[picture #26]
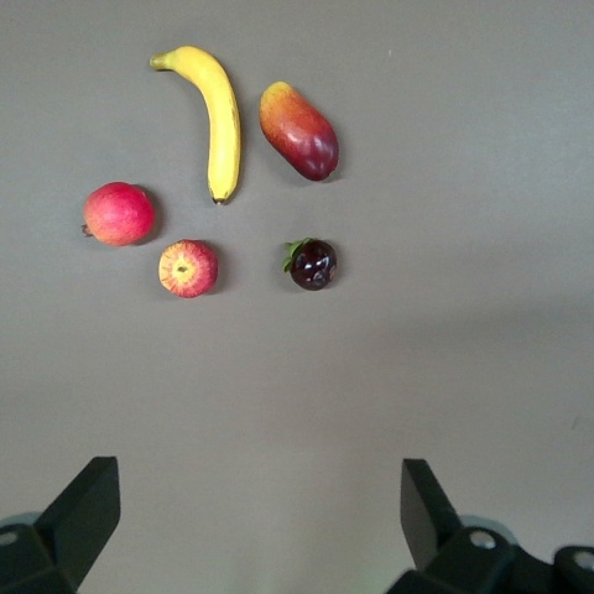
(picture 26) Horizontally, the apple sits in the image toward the left.
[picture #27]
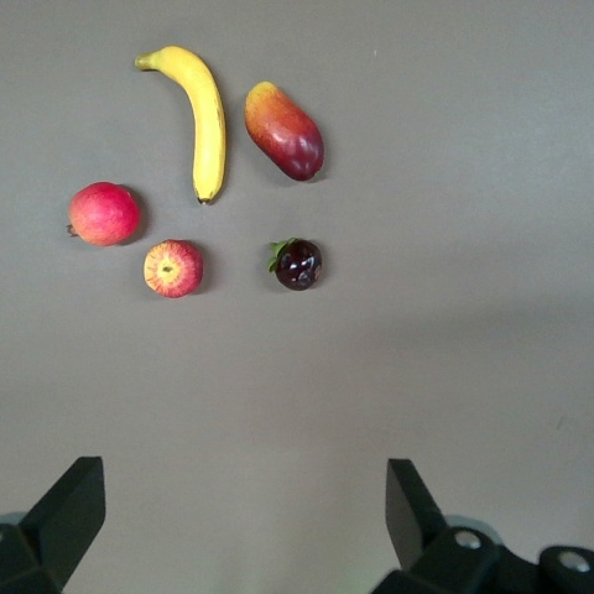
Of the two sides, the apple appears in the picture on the left.
